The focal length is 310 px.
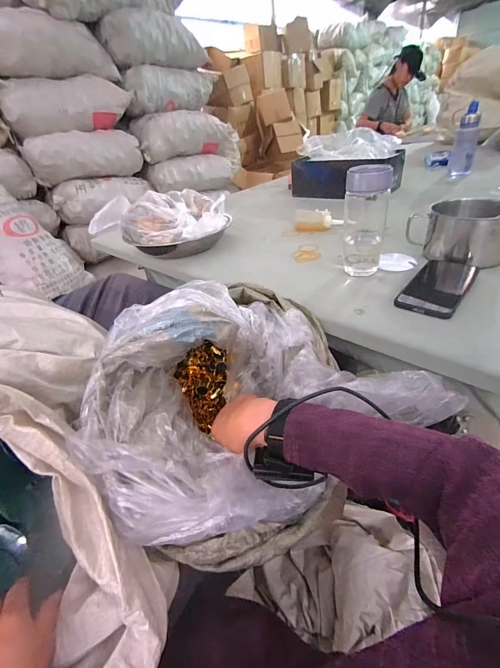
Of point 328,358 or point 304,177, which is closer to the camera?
point 328,358

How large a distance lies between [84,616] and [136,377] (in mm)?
260

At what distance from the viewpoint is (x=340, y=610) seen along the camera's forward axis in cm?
61.4

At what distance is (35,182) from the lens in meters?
2.122

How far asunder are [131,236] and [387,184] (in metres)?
0.519

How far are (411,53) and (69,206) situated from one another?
8.021 ft

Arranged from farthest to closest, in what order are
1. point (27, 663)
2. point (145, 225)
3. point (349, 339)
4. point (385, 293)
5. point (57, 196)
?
point (57, 196) → point (145, 225) → point (385, 293) → point (349, 339) → point (27, 663)

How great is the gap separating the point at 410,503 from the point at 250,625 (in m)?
0.292

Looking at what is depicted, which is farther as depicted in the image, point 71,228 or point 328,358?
point 71,228

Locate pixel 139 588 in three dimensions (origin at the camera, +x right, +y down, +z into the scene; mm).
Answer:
(-112, 258, 319)

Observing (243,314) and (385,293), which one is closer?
(243,314)

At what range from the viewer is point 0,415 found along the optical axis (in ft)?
1.182

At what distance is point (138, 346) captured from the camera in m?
0.380

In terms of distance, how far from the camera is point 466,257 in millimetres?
554

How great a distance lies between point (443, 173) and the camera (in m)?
1.102

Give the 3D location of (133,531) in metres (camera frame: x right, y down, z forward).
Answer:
(-0.122, 0.206, 0.328)

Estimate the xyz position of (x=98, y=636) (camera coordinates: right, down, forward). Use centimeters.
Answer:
(-16.2, 32.2, 33.5)

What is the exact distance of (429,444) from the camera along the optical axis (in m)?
0.296

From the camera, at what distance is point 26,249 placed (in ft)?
5.944

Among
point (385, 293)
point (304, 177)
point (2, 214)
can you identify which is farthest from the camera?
point (2, 214)

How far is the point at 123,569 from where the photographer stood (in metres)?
0.318

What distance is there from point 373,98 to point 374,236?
224.3 cm

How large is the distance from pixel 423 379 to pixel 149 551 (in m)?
0.376
